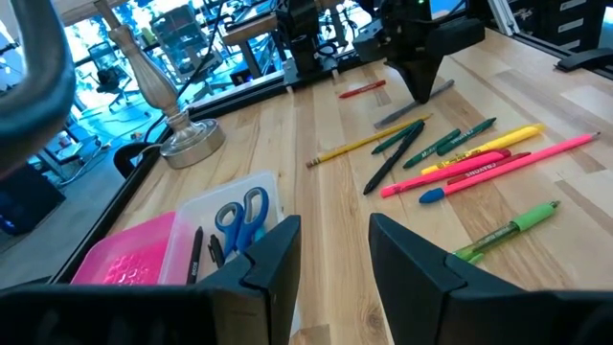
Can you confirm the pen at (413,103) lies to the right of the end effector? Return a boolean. True
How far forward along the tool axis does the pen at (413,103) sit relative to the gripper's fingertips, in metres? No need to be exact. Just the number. 0.38
